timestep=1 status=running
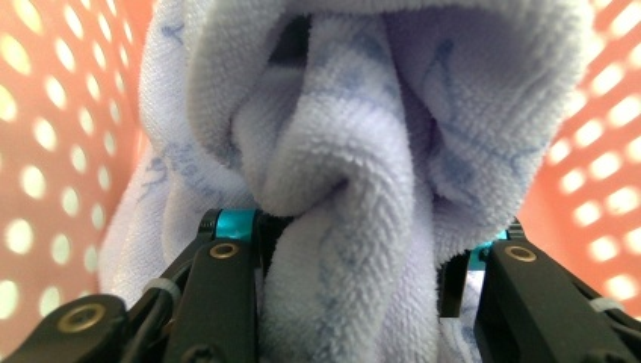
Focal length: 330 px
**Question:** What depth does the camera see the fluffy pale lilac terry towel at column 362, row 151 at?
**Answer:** 0.052 m.

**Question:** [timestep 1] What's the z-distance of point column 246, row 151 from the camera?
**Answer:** 0.067 m.

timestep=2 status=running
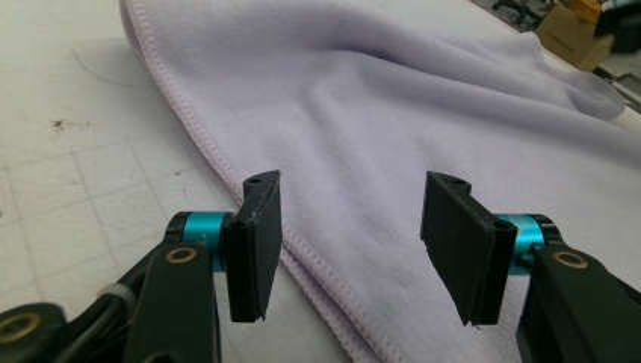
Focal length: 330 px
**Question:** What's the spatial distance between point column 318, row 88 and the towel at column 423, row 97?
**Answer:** 0.076 m.

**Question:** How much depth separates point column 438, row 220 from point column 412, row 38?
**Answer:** 0.134 m.

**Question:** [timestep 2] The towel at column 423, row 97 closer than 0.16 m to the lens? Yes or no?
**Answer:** No.

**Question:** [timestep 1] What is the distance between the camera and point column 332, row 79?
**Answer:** 0.055 m.

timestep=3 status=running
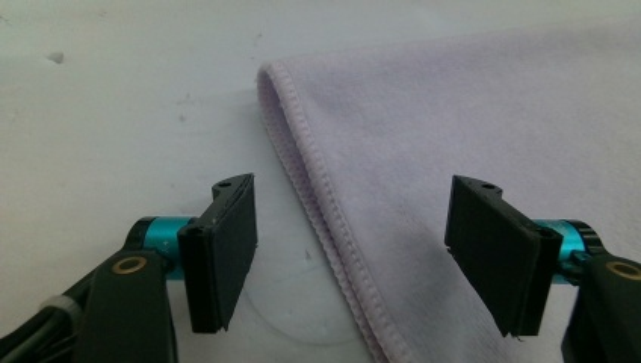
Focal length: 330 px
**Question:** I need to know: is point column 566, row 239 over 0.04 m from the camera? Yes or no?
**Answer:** Yes.

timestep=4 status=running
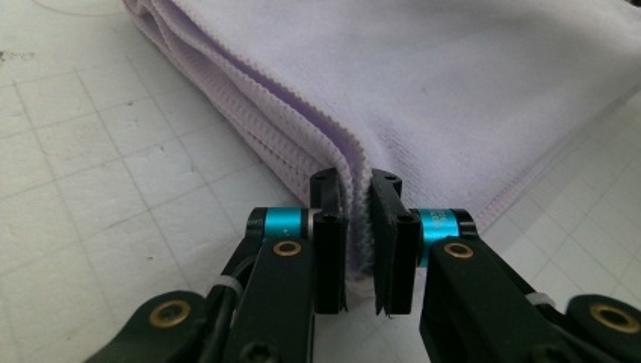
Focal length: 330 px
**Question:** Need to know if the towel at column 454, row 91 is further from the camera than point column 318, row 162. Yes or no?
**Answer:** Yes.

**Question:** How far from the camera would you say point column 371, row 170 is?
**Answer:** 0.097 m.

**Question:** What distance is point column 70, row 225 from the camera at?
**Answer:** 0.099 m.

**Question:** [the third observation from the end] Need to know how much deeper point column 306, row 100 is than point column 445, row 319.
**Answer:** 0.060 m.

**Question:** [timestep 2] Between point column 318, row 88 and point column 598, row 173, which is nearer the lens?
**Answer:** Point column 318, row 88.

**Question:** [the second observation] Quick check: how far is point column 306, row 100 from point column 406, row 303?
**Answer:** 0.115 m.

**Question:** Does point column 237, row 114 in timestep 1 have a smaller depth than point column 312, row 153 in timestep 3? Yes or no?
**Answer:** Yes.

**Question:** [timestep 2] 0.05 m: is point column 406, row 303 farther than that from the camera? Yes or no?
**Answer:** Yes.

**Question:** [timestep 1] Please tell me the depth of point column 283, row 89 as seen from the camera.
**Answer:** 0.065 m.

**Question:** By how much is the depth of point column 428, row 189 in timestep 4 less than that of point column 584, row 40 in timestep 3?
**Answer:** 0.073 m.

